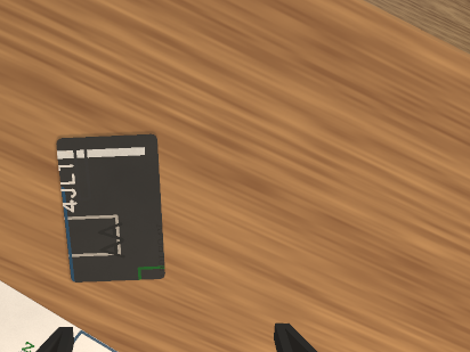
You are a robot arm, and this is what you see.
> Work out how far left or right the card is from the claw. (in cm) No need to be exact.
3 centimetres left.
> camera view, up or down, to get the fingers pointed at the spot at <61, 72>
Up.
> Is the spot at <188, 327> beyond where the jaws end up after a 30 centimetres advance along their pointing direction? True or false?
False.
